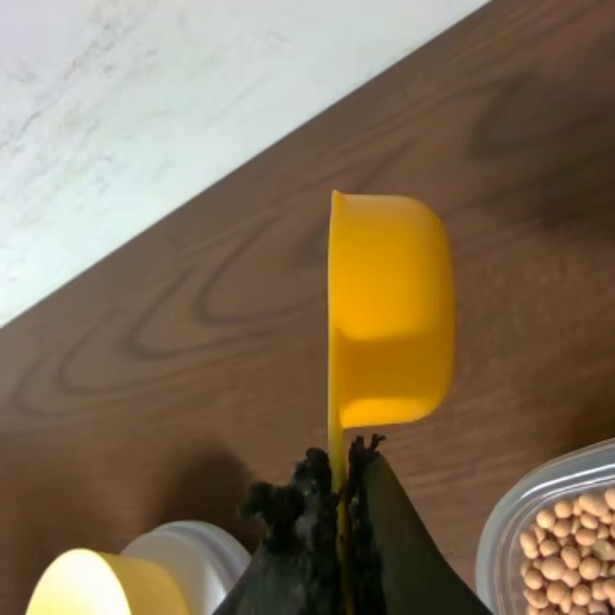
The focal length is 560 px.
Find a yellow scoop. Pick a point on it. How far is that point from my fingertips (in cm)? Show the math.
Where the fingertips would meet: pixel (325, 508), depth ≈ 9.5 cm
Yellow scoop: pixel (390, 265), depth ≈ 10.3 cm
Ahead = object depth − fingertip depth = 10.3 − 9.5 = 0.8 cm
Right of the fingertips ≈ 1.2 cm
Down from the fingertips ≈ -4.2 cm
Straight-line distance = √(ahead² + right² + down²) = √(0.8² + 1.2² + (-4.2)²) = 4.4 cm
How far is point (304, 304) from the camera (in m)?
0.372
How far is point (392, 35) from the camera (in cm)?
35.9
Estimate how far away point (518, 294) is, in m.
0.287
